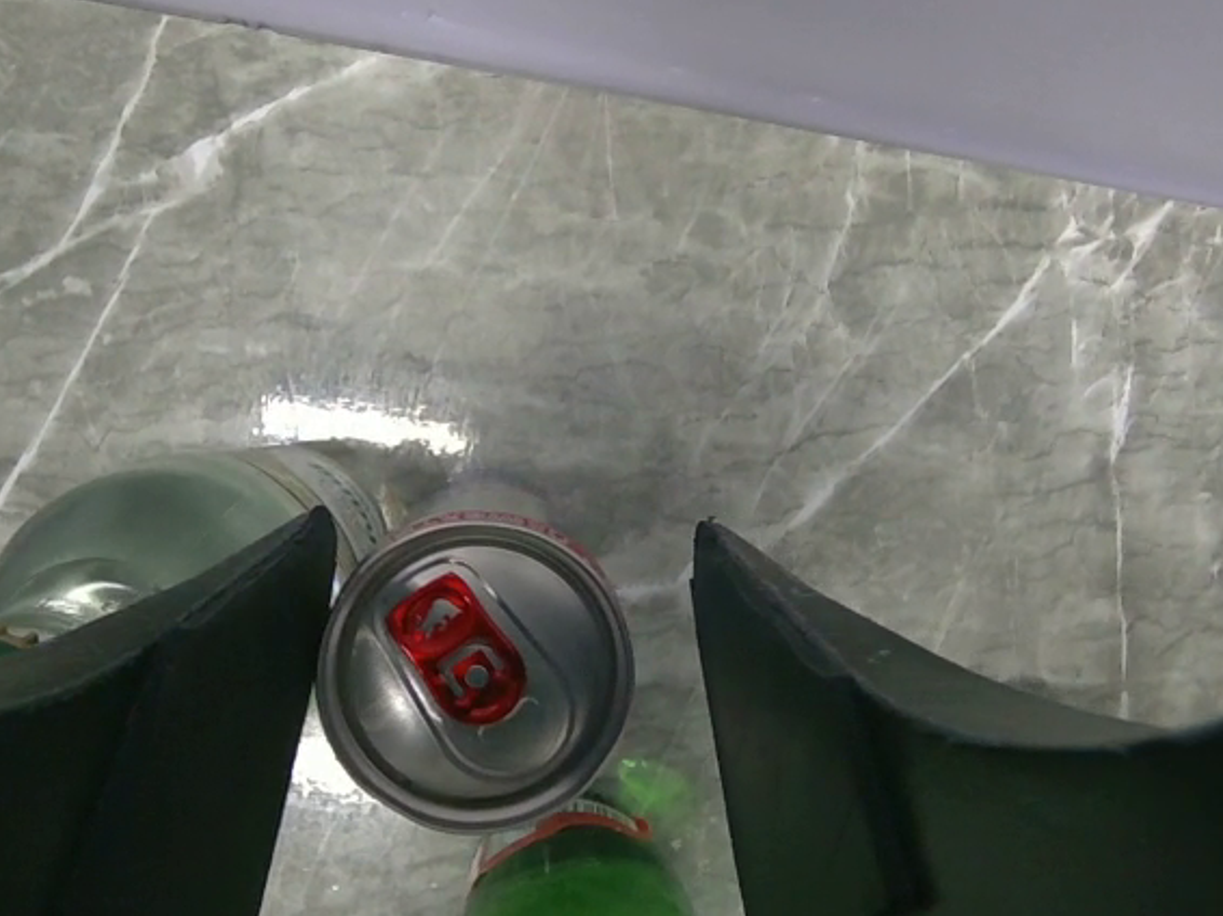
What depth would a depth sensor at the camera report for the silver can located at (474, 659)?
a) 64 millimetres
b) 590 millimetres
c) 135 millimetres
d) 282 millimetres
c)
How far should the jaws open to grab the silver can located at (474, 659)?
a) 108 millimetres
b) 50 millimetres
b)
